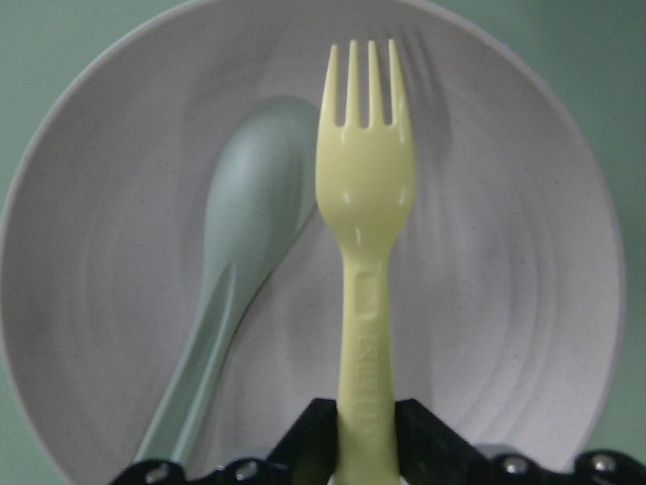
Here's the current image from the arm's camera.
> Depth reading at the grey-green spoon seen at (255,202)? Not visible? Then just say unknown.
About 16.0 centimetres
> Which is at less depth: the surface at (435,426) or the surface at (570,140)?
The surface at (435,426)
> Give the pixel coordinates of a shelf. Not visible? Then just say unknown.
unknown
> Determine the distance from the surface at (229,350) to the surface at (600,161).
About 14.8 centimetres
